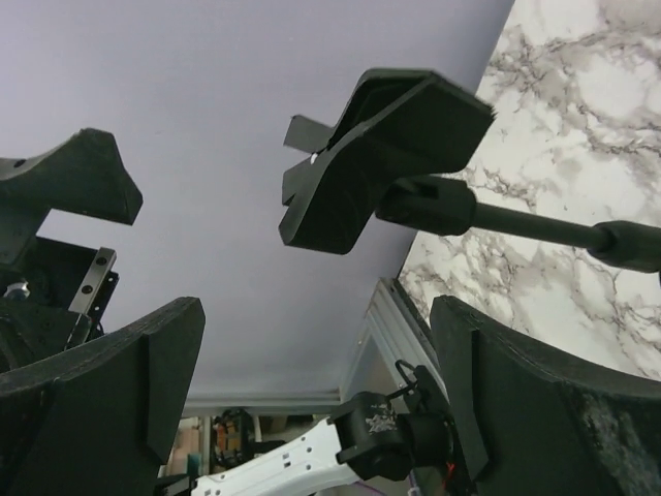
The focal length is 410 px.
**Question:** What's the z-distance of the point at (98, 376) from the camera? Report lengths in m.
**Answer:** 0.082

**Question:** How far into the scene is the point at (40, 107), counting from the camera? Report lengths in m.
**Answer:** 0.481

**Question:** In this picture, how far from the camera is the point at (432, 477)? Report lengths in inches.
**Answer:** 21.1

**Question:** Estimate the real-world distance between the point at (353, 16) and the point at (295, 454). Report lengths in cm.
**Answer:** 53.5

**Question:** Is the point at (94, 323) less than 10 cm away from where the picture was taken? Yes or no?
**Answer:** no

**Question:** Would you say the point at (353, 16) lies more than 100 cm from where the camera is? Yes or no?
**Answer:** no

